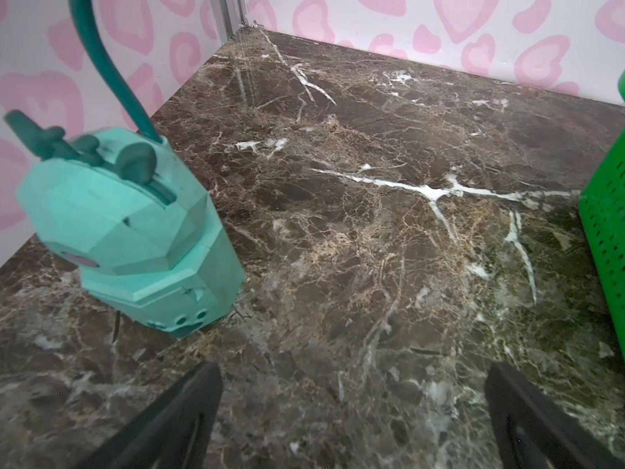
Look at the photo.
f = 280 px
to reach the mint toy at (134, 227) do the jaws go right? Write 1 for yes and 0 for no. 0
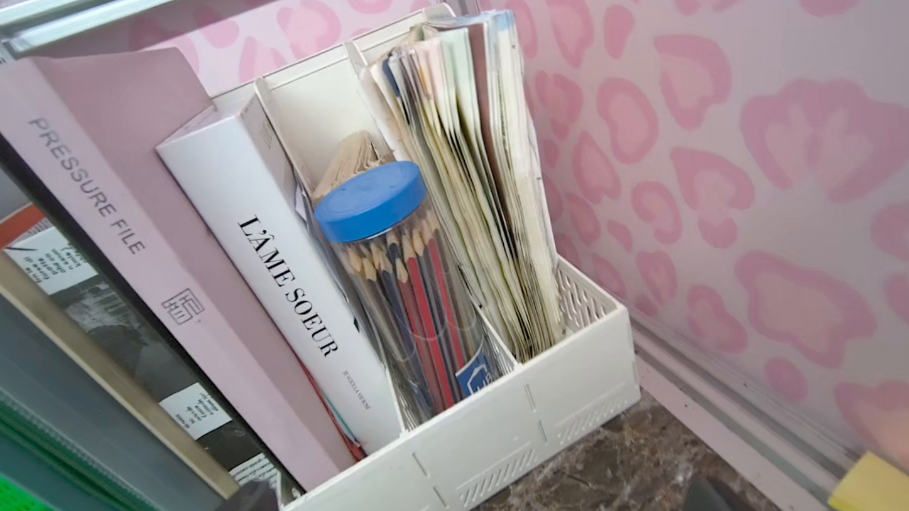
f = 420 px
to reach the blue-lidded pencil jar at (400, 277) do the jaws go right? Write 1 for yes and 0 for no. 0
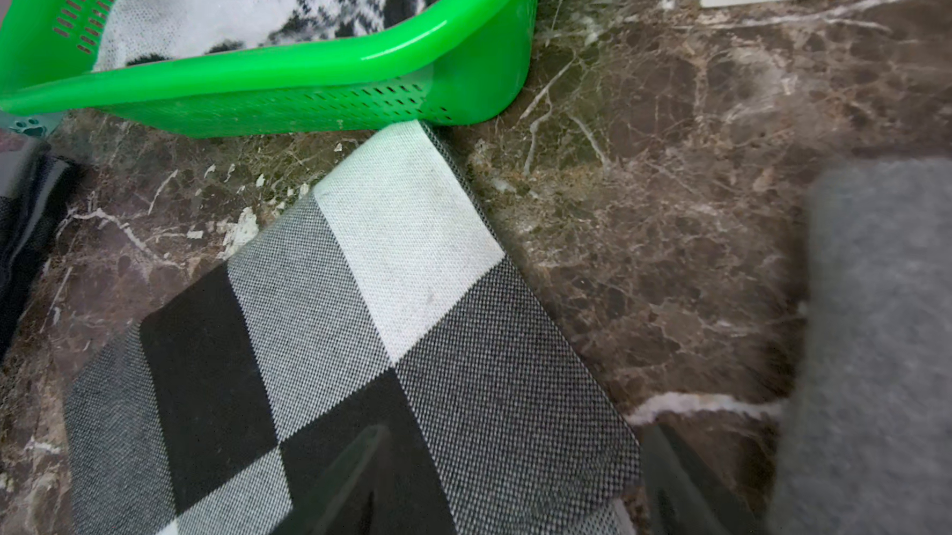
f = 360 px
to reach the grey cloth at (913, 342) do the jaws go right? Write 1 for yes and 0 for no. 1
